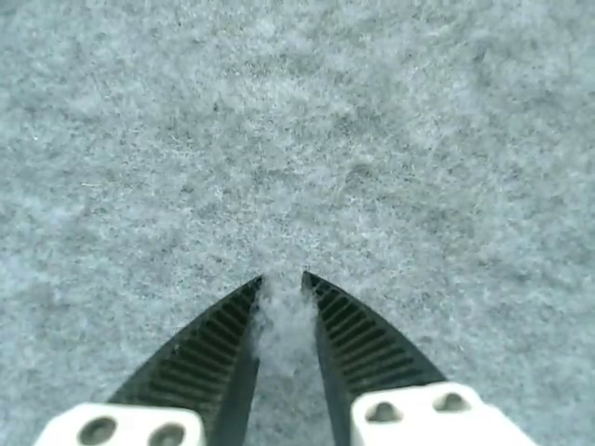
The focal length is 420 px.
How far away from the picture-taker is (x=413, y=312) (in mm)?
133

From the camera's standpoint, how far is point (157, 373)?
0.087 metres

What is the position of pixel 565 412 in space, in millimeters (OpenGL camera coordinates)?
(82, -58, -129)

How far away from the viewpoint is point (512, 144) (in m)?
0.135

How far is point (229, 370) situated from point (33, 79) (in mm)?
121

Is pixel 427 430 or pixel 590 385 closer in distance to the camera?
pixel 427 430

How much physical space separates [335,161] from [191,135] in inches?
1.91

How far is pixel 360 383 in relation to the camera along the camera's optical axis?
0.083 meters

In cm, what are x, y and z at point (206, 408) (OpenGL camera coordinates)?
(-1.7, -3.5, -7.9)

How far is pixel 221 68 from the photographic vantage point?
0.140 meters

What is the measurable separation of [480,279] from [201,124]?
103 millimetres

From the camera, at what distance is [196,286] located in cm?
13.6

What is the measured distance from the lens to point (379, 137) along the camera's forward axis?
5.38 inches

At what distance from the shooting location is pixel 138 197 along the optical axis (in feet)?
0.454

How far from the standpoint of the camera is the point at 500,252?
13.3cm

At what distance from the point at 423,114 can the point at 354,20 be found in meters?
0.039

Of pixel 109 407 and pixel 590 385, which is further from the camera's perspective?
pixel 590 385

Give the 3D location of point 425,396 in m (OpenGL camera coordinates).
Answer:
(0.023, -0.031, -0.076)

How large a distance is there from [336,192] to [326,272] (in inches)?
1.02

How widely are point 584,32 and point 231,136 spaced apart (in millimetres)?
120
